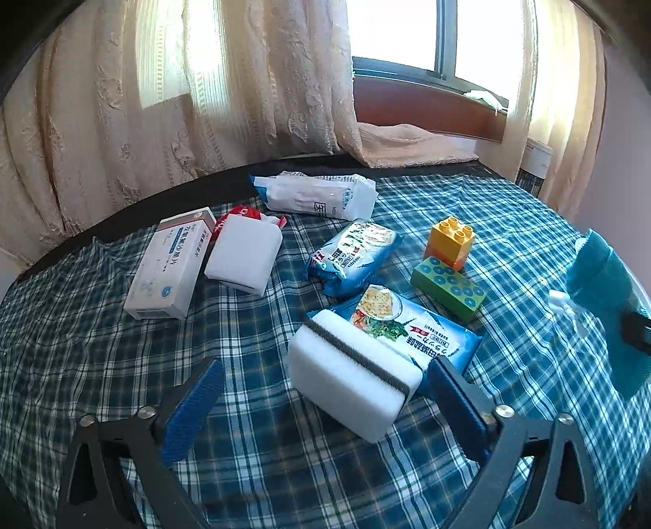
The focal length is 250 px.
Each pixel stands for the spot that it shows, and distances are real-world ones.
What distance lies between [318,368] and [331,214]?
0.193 meters

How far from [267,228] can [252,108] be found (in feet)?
0.727

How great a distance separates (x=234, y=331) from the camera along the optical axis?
16.7cm

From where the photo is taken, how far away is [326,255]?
7.54 inches

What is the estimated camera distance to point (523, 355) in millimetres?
146

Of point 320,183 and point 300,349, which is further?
point 320,183

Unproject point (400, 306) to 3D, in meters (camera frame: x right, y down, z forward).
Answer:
(0.047, 0.013, 0.156)

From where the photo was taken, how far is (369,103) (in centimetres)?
36.9

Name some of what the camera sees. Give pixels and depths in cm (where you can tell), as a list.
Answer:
- white medicine box (171, 269): 16.9 cm
- plaid cloth (102, 346)
- yellow block (453, 240): 18.4 cm
- plain white sponge (244, 254): 17.4 cm
- white paper pouch (315, 195): 24.9 cm
- green block (448, 287): 17.8 cm

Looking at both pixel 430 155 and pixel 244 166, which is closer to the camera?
pixel 244 166

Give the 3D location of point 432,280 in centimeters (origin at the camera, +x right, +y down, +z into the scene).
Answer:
(8.3, -0.4, 18.4)

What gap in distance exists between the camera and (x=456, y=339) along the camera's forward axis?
13.9 centimetres

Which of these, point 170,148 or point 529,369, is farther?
point 170,148

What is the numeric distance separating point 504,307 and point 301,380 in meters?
0.181

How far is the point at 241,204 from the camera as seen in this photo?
0.300 m

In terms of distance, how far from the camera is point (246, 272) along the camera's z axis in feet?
0.564

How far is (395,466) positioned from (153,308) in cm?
19.1

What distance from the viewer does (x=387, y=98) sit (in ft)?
1.221
